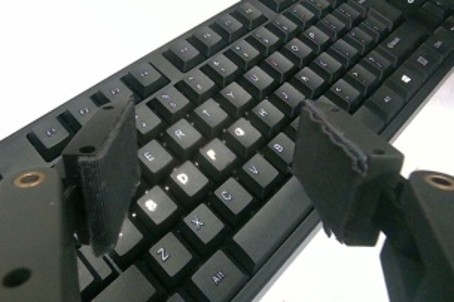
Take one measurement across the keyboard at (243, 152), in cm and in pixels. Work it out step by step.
Actual span ≈ 12.9 cm
Opposite edges: (176, 39), (299, 246)
Apparent span = sqrt((299 - 176)^2 + (246 - 39)^2) = 241 px
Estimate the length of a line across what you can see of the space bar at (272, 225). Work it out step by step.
Actual span ≈ 1.6 cm
Opposite edges: (258, 211), (284, 237)
Apparent span = sqrt((284 - 258)^2 + (237 - 211)^2) = 37 px
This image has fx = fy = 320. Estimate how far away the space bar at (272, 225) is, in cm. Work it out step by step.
Distance = focal length * actual span / apparent span = 320 * 1.6 / 37 = 13.8 cm
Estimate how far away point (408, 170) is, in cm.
18.3
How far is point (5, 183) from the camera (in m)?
0.07
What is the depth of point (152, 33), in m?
0.22
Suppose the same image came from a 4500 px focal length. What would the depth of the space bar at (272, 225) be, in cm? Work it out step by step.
Distance = focal length * actual span / apparent span = 4500 * 1.6 / 37 = 194.6 cm
